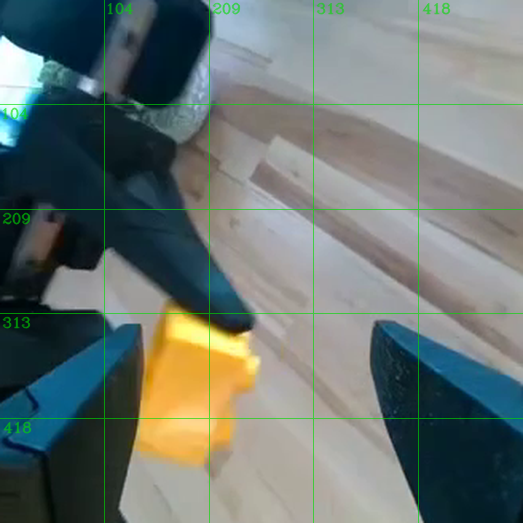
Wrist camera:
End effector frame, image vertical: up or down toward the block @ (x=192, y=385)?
Down
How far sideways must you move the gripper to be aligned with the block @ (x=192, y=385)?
Left: 1.6 cm
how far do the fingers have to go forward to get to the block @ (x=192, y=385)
1.4 cm
